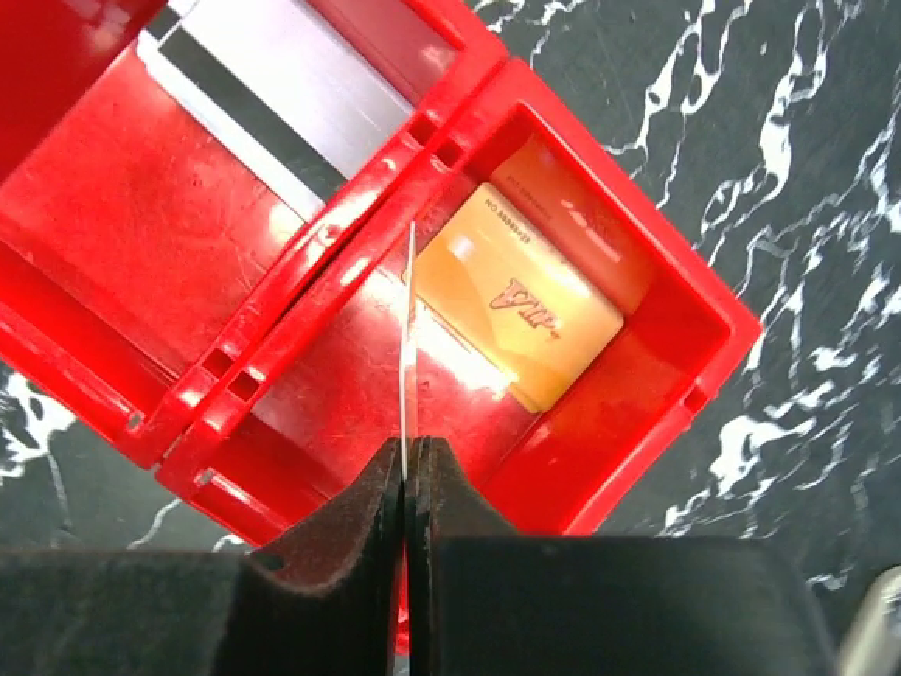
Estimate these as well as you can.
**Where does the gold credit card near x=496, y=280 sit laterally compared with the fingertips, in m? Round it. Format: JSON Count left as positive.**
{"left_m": -0.03}

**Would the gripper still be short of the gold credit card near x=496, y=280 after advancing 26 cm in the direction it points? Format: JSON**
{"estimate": false}

